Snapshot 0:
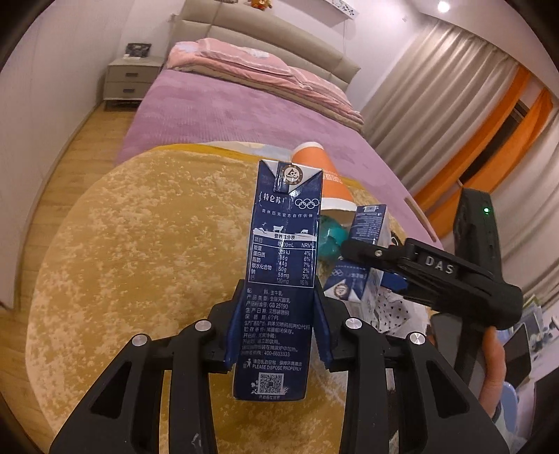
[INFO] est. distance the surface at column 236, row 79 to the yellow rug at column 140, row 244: 1.375 m
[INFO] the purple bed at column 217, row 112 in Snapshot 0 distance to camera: 0.742 m
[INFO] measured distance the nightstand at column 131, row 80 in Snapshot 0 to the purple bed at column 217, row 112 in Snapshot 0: 1.219 m
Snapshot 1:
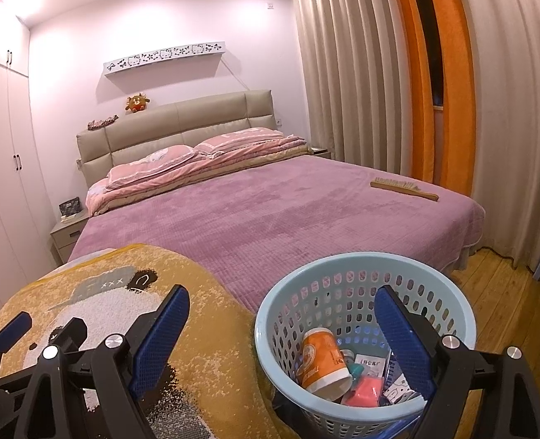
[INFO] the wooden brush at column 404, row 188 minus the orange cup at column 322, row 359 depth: 0.696 m
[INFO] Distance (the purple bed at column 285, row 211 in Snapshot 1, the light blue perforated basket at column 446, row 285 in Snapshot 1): 0.760 m
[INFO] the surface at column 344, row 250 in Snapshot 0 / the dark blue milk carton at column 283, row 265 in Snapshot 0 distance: 0.094 m
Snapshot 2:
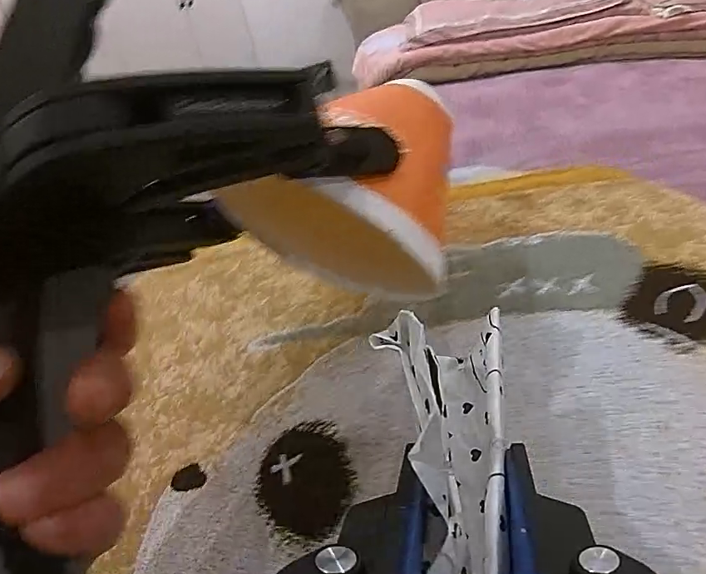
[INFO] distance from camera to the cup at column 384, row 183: 0.186 m
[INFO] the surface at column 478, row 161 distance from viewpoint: 0.853 m
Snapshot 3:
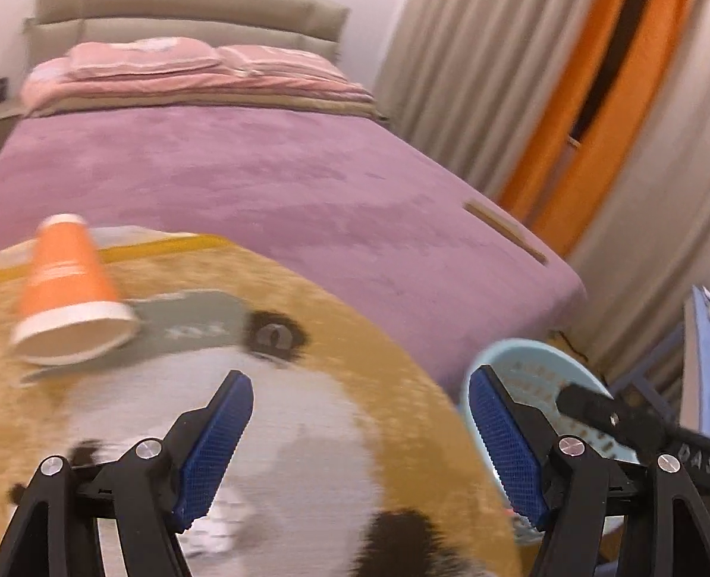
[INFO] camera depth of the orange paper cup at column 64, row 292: 0.193 m
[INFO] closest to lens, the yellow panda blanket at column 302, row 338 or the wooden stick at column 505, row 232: the yellow panda blanket
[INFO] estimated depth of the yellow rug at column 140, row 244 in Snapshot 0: 0.151 m
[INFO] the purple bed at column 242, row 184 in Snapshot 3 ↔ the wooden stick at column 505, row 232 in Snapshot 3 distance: 0.835 m
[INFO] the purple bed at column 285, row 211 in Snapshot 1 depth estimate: 1.002 m
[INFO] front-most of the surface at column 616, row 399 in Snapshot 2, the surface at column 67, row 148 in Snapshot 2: the surface at column 67, row 148 in Snapshot 2
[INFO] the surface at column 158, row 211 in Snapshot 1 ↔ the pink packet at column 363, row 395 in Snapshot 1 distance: 1.237 m
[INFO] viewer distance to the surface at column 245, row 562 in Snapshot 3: 0.159 m
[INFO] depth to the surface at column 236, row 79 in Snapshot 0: 1.105 m
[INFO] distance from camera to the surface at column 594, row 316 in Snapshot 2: 0.206 m
